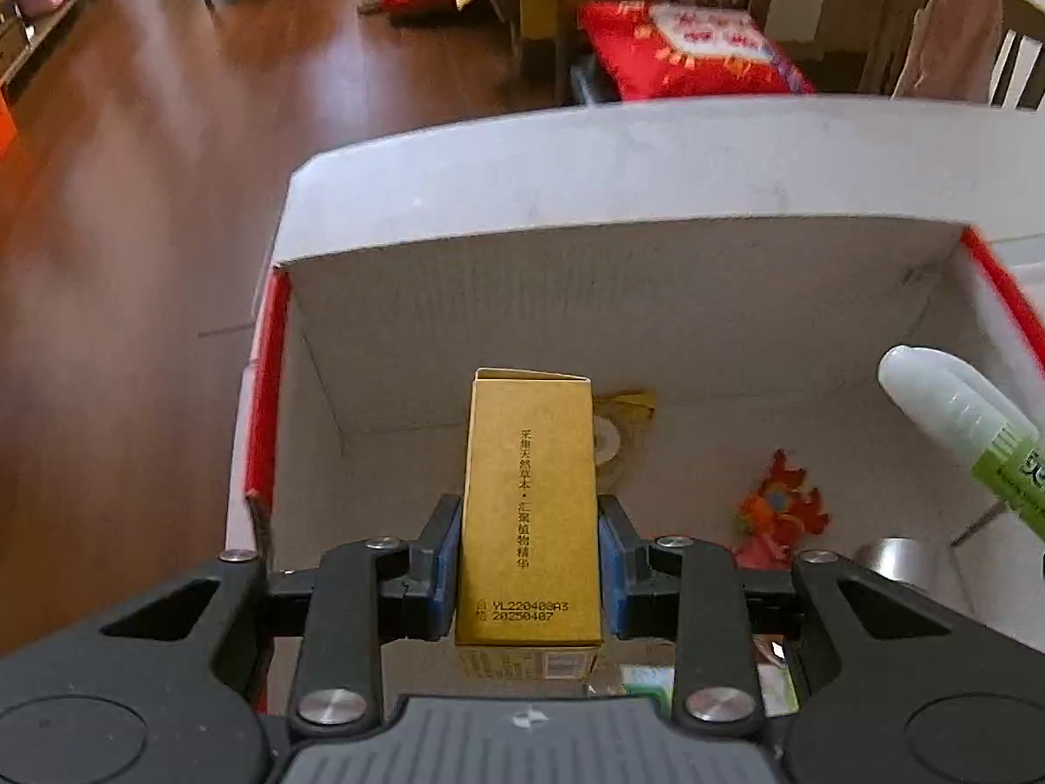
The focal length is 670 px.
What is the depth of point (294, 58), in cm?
203.2
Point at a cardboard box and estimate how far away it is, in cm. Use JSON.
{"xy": [526, 612], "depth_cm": 11.9}
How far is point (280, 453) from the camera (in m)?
0.177
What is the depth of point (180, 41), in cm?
219.9
